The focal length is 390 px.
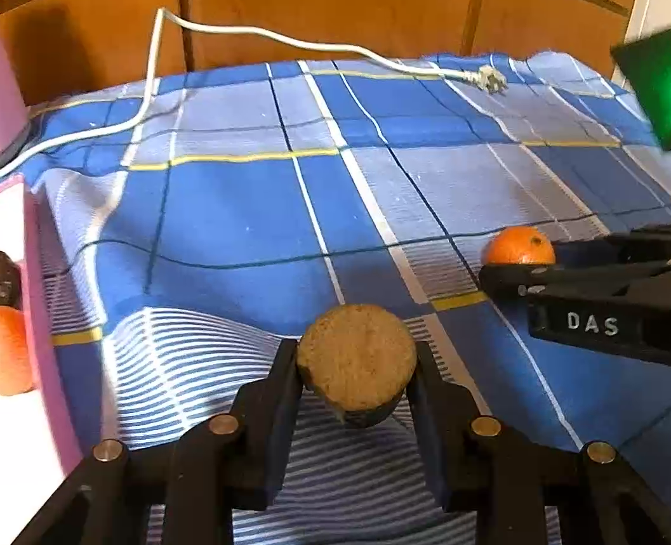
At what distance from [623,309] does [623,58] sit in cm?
7.5

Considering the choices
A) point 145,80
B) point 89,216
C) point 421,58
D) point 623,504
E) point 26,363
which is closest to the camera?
point 623,504

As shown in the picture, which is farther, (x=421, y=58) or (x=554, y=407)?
(x=421, y=58)

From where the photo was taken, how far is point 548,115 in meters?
0.373

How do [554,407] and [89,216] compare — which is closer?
[554,407]

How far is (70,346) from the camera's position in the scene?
155 millimetres

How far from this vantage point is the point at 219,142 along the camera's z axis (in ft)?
0.926

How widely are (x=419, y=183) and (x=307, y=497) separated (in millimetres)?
215

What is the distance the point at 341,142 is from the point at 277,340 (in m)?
0.188

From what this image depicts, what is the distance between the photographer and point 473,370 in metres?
0.164

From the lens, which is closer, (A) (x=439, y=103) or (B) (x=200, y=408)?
(B) (x=200, y=408)

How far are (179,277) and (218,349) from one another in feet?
0.180

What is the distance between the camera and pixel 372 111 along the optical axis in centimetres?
33.1

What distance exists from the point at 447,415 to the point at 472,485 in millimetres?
20

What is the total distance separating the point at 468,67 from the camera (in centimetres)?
44.5

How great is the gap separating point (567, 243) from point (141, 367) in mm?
216

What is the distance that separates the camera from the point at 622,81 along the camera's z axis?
1.806 feet

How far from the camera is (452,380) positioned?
16.1 centimetres

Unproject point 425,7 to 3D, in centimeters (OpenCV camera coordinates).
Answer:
(11.6, -34.7, 41.7)

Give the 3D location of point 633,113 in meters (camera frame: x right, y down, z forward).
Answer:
(0.468, -0.244, 0.443)

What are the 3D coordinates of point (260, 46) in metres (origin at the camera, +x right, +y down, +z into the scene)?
(-0.094, -0.271, 0.409)

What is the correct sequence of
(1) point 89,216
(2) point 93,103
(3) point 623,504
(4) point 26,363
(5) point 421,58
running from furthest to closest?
(5) point 421,58, (2) point 93,103, (1) point 89,216, (4) point 26,363, (3) point 623,504

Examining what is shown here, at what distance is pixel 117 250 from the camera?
0.171 m
